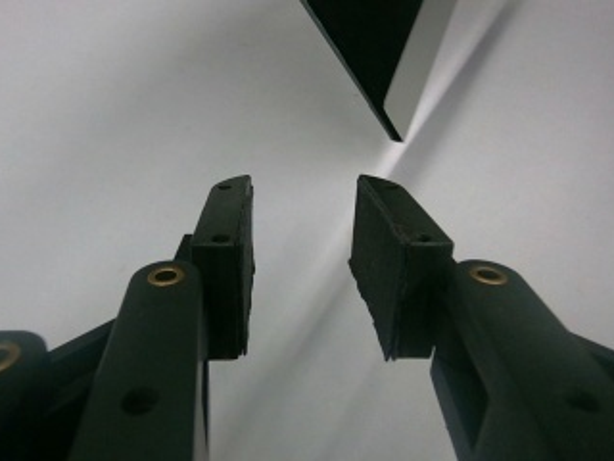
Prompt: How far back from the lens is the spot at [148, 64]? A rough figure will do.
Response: 21 cm

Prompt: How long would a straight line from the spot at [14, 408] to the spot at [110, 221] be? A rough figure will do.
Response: 12 cm

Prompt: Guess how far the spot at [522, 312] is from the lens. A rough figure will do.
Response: 7 cm

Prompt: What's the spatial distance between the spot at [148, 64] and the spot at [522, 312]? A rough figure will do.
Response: 20 cm

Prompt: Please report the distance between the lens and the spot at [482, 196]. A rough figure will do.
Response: 18 cm

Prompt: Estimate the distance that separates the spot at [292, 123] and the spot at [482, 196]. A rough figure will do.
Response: 9 cm

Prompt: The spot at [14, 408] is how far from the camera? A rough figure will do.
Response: 5 cm

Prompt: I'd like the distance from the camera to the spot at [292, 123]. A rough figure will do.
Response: 19 cm

